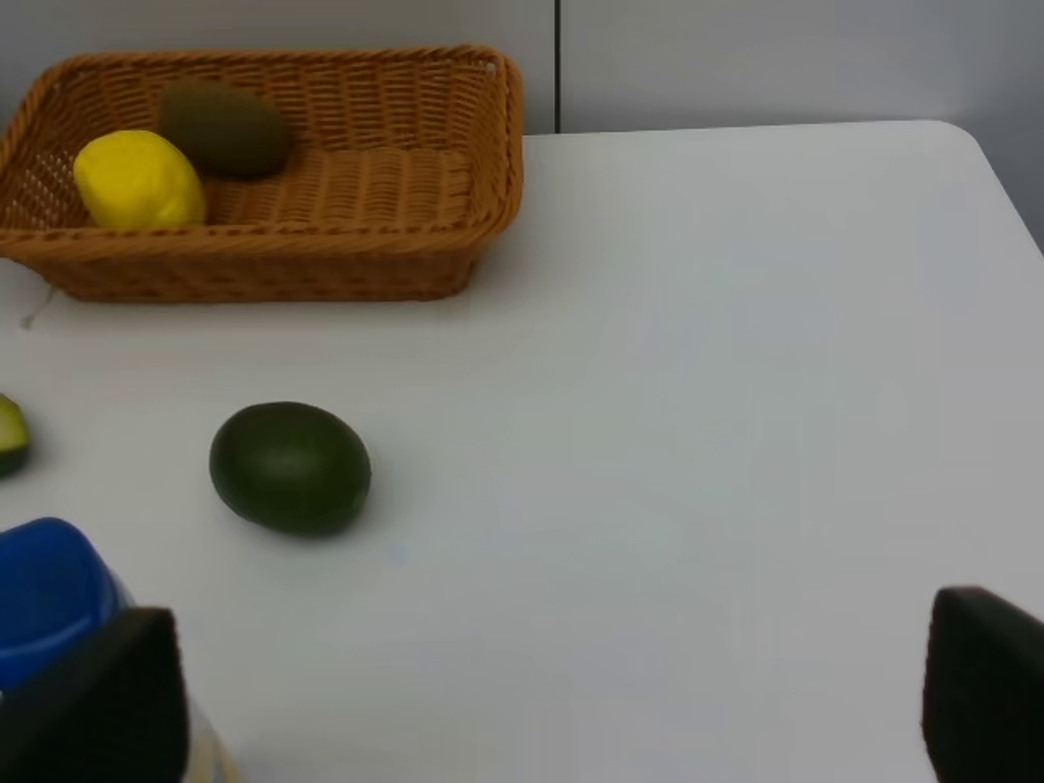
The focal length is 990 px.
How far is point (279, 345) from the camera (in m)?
0.546
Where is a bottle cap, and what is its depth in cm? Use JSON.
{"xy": [49, 596], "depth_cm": 24.9}
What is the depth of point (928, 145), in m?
0.666
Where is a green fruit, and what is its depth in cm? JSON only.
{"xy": [292, 470], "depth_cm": 42.6}
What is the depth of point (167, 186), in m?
0.538
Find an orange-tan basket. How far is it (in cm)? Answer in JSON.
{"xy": [491, 149], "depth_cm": 60.1}
